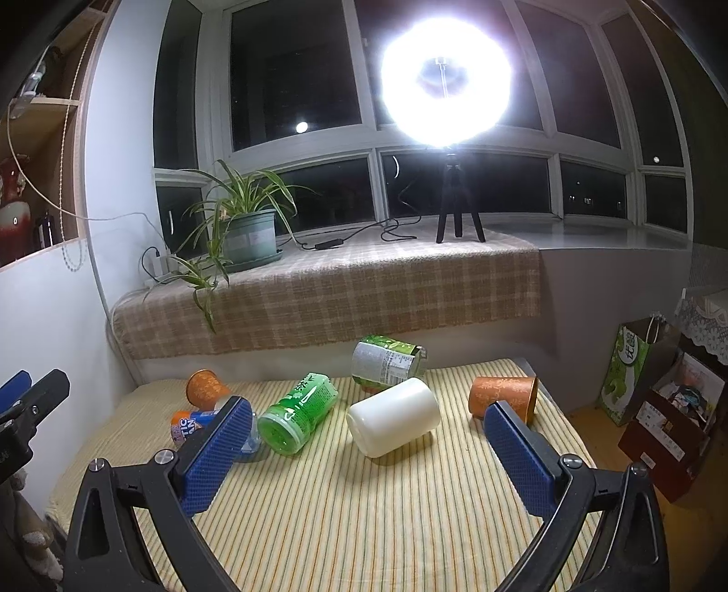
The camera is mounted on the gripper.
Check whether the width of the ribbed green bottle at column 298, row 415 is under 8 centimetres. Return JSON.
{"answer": true}
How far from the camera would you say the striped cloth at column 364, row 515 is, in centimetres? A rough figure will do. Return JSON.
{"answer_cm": 24}
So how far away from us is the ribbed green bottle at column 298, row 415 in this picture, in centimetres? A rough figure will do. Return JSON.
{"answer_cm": 33}
